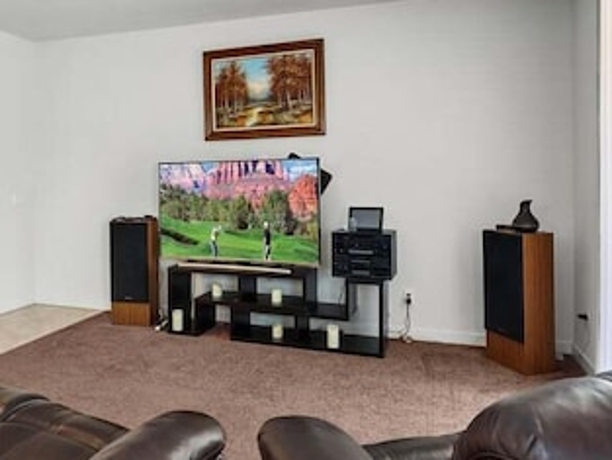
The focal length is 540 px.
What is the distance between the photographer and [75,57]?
4707mm

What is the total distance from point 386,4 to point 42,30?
9.65ft

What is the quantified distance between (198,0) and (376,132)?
166cm

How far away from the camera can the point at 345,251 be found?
388 cm

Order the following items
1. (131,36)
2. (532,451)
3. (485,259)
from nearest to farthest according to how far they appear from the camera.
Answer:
(532,451) < (485,259) < (131,36)

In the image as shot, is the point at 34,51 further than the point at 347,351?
Yes

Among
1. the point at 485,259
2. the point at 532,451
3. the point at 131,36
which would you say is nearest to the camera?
the point at 532,451

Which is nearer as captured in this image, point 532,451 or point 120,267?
point 532,451

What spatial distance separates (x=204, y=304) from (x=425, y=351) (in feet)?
5.50

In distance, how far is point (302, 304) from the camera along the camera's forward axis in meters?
4.06

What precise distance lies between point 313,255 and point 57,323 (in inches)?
88.0

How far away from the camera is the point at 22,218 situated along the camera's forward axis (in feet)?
15.7

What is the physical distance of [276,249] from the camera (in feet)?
13.3

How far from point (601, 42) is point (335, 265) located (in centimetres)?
209

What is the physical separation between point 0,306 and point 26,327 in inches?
21.7

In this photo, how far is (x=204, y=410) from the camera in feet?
9.43

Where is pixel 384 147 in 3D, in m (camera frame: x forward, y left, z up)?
(4.16, -0.57, 0.64)

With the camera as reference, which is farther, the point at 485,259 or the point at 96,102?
the point at 96,102

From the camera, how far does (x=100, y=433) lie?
5.14 ft

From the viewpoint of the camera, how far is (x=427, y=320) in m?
4.21

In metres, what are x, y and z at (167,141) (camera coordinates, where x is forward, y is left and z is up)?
(4.57, 1.23, 0.78)

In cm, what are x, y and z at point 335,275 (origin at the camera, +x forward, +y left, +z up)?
(395, -19, -31)

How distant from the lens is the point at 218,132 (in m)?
4.41
